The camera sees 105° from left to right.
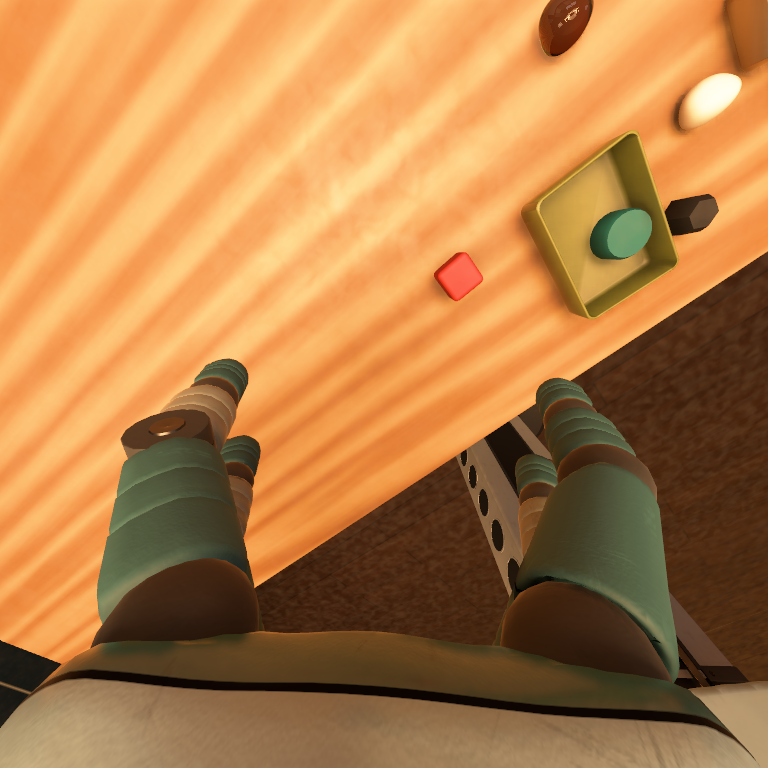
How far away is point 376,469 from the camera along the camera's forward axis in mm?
412

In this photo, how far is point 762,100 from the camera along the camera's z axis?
0.255 meters

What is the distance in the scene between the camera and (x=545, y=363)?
351 mm

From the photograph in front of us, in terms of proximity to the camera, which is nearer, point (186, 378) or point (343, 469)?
point (186, 378)

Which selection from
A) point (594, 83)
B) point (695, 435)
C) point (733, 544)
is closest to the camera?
point (594, 83)

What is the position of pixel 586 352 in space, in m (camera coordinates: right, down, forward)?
(0.240, -0.037, 0.346)

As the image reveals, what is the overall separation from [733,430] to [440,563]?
150.6 cm

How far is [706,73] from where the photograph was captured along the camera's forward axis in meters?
0.247

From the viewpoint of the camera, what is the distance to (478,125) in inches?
10.18

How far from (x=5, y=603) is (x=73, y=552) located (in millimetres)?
216

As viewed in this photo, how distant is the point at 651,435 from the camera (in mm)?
1303

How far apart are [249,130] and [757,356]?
1836 mm

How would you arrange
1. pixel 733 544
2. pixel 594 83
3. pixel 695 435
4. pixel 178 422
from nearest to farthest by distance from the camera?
pixel 178 422 → pixel 594 83 → pixel 695 435 → pixel 733 544

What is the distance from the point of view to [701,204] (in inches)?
10.37

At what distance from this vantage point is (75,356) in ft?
1.109

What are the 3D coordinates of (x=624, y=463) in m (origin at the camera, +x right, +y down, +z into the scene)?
(0.054, 0.018, 0.066)

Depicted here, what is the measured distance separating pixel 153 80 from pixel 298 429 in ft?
1.150

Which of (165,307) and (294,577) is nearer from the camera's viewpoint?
(165,307)

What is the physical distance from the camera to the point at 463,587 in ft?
5.642

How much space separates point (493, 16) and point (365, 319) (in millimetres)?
261

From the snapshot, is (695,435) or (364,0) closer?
(364,0)

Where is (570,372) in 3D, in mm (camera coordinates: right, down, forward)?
(227, -14, 356)

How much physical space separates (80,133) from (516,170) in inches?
15.34
